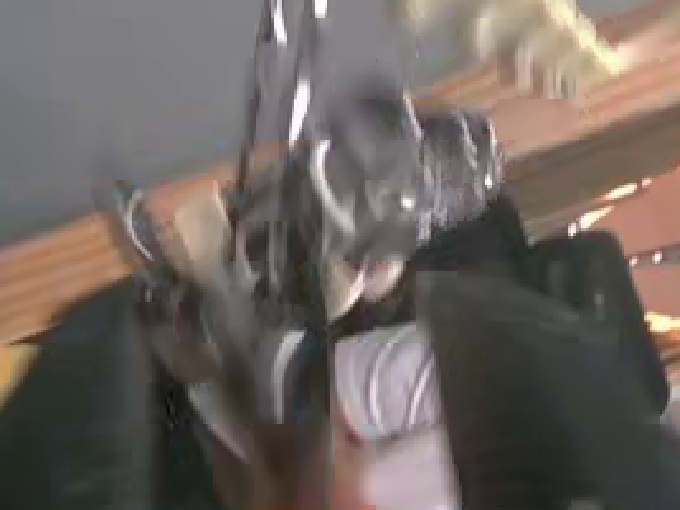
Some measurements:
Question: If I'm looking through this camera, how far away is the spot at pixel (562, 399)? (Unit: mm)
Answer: 82

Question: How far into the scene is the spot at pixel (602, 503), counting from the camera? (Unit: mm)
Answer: 73

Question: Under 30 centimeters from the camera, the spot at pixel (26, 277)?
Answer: no

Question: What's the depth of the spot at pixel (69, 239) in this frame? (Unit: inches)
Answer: 19.5

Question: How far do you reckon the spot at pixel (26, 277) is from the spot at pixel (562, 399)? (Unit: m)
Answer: 0.457

